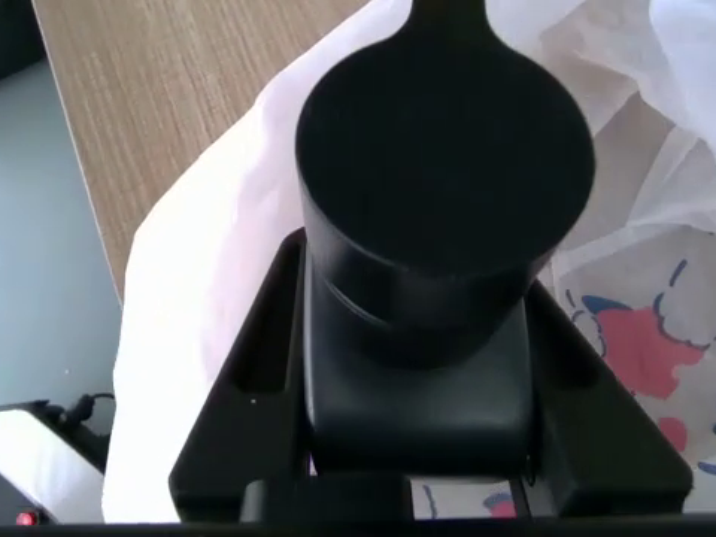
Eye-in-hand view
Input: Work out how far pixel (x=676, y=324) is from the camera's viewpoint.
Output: 224 mm
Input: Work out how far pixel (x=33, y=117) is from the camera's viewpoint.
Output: 1113 mm
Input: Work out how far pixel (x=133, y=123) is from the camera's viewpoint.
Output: 269 mm
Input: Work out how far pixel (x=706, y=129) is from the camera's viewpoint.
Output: 207 mm
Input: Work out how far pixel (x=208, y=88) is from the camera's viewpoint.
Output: 271 mm
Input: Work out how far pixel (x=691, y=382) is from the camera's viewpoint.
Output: 215 mm
